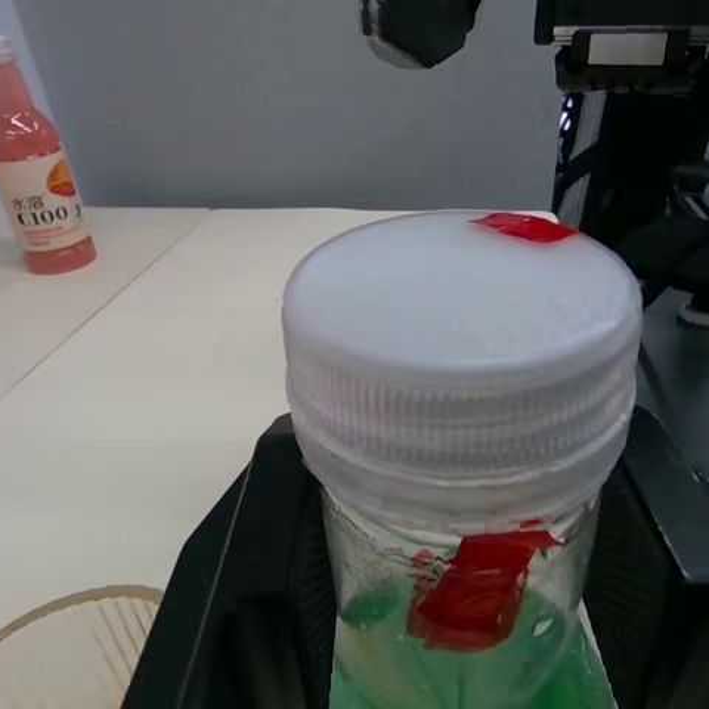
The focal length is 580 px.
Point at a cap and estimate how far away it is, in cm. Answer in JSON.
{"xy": [460, 420], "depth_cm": 5.2}
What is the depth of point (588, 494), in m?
0.061
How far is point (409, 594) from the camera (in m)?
0.063
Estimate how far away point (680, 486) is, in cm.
6.3
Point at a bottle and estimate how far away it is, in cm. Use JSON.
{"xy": [21, 144], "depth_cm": 49.1}
